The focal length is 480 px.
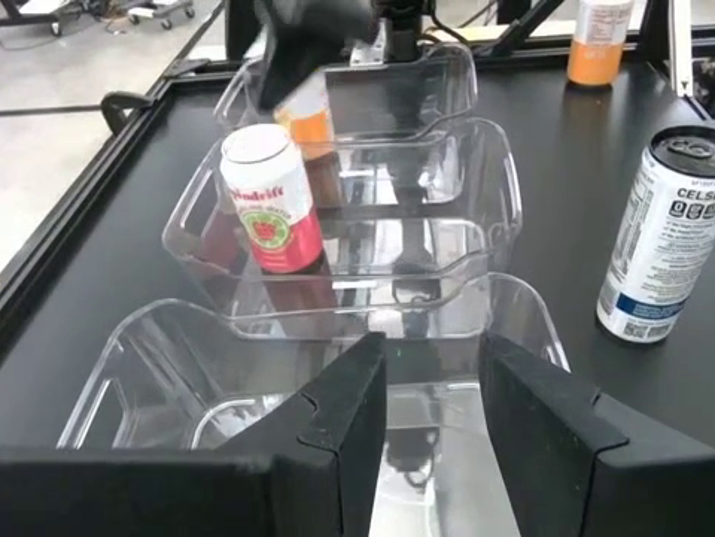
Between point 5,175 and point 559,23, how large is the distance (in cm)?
292.0

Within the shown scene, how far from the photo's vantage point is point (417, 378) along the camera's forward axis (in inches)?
14.60

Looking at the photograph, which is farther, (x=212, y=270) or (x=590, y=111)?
(x=590, y=111)

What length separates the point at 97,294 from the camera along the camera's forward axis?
48.5 cm

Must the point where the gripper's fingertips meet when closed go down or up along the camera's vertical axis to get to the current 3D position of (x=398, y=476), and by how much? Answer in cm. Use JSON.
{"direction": "down", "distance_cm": 11.9}

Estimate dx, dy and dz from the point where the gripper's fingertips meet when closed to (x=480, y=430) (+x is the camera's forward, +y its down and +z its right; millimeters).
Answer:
(226, 94, 68)

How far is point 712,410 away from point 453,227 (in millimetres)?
268

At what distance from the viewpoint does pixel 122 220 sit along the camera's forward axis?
56.8 cm

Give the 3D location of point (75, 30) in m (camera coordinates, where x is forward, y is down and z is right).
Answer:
(4.389, -2.070, -2.447)

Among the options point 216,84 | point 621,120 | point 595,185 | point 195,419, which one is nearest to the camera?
point 195,419

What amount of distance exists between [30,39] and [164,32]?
1.193 meters

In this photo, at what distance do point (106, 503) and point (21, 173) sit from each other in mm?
3245

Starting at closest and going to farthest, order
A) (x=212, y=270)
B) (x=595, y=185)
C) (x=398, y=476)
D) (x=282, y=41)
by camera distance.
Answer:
1. (x=282, y=41)
2. (x=398, y=476)
3. (x=212, y=270)
4. (x=595, y=185)

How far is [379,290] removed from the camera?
1.442 ft

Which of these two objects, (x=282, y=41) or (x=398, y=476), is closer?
(x=282, y=41)

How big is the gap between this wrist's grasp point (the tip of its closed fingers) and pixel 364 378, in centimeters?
3.2

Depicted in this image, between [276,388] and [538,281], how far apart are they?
24.4cm

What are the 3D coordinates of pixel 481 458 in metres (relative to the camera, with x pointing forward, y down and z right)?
(0.320, 0.129, 0.085)

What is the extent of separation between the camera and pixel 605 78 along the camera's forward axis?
2.133 ft

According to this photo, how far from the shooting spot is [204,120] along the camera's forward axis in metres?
0.722

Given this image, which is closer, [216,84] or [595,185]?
[595,185]

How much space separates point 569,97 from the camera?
25.61 inches

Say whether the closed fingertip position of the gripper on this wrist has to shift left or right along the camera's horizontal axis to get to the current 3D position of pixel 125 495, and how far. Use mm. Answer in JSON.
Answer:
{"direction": "left", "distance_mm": 36}

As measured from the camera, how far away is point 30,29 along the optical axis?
4.548 meters

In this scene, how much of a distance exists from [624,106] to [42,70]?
4.323 m

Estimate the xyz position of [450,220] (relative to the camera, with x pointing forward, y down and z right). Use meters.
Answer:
(0.496, -0.050, 0.097)

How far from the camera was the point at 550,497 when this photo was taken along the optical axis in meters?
0.071
